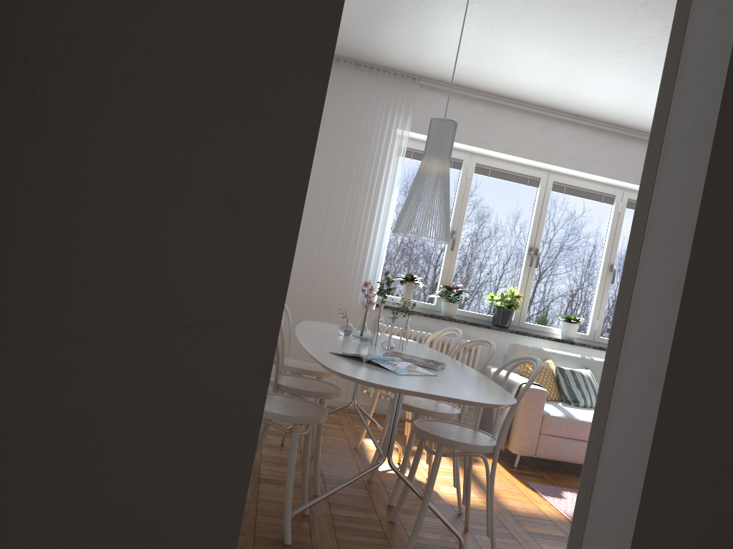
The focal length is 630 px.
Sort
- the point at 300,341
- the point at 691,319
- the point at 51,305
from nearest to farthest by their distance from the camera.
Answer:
the point at 51,305 → the point at 691,319 → the point at 300,341

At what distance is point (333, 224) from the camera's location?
17.5 feet

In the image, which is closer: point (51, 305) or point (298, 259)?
point (51, 305)

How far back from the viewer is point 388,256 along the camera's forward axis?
18.8 ft

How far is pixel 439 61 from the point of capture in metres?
4.96

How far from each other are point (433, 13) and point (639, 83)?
1649 mm

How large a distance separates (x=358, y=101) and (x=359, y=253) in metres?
1.27

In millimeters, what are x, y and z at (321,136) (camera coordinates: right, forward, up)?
(-373, 5296, 1242)

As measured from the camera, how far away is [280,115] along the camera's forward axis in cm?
67

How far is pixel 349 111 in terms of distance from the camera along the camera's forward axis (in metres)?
5.32

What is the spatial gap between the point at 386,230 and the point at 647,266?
459 centimetres

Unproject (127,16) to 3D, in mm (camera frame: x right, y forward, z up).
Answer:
(-244, 647, 274)

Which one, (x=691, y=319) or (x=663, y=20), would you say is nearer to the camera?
(x=691, y=319)

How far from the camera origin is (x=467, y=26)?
4220mm

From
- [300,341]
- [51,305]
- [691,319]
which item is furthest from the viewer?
[300,341]

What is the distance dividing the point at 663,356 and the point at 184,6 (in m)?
0.67

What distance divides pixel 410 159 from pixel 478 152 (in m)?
0.62

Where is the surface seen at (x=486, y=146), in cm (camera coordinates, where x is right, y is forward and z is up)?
(105, 557, 122)

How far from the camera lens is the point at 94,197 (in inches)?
25.6

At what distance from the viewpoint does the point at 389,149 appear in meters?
5.38

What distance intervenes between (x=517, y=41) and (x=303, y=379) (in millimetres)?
2701

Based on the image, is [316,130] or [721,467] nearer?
[316,130]

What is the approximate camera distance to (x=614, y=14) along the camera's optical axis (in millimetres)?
3678
